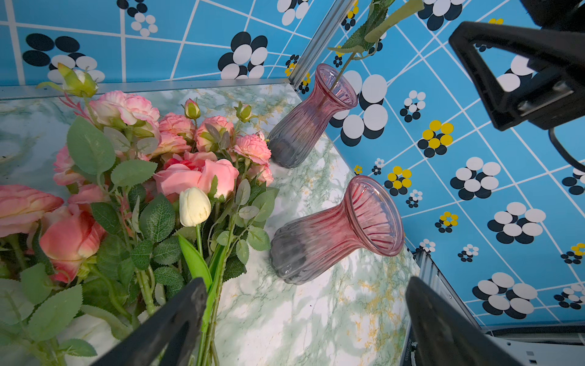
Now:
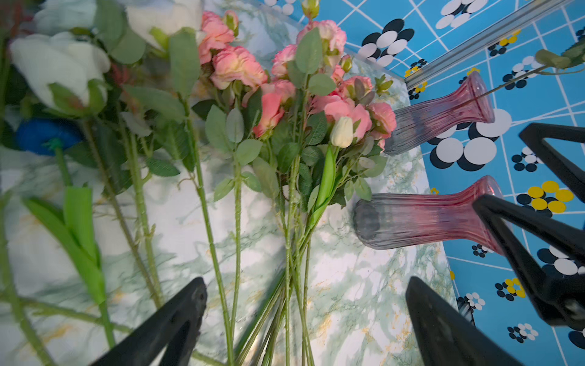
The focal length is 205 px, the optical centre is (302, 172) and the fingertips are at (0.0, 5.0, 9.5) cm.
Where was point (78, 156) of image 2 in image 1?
out of view
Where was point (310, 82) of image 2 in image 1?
[114, 178]
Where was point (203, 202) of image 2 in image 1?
out of view
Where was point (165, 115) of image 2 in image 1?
out of view
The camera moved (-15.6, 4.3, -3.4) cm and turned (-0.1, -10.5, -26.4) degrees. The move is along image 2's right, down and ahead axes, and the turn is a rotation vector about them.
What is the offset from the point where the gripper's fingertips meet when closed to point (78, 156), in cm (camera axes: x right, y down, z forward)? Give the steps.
Match in image 1: out of view, so can't triangulate
Depth ≈ 18.9 cm
Right of the camera ≈ -20.8 cm
Down from the camera ≈ -1.3 cm
Offset = (right, down, depth) - fingertips = (-20.8, -1.3, 18.9) - (0.0, 5.0, 9.5) = (-20.8, -6.3, 9.4) cm
Is that point where the fingertips would close? no
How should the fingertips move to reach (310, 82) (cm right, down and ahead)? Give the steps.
Match in image 1: (114, 178)
Lens distortion: small
Without the rotation = (114, 178) rotated by (0.1, 10.5, 26.4) degrees = (187, 111)
Shift in x = 187 - 310 = -123 px
Pixels from centre = 187 - 302 = -115 px
Depth = (focal length * move right - pixels from centre * move ahead) / shift = (205 * (-15.6) - (-115) * (-3.4)) / (-123) = (-3198 - 391) / (-123) = -3589 / (-123) = 29.2 cm
Right of the camera ≈ 1.2 cm
Down from the camera ≈ -11.9 cm
Offset = (right, down, depth) - fingertips = (1.2, -11.9, 29.2) - (0.0, 5.0, 9.5) = (1.2, -16.9, 19.7) cm
Is that point where the fingertips would close? no
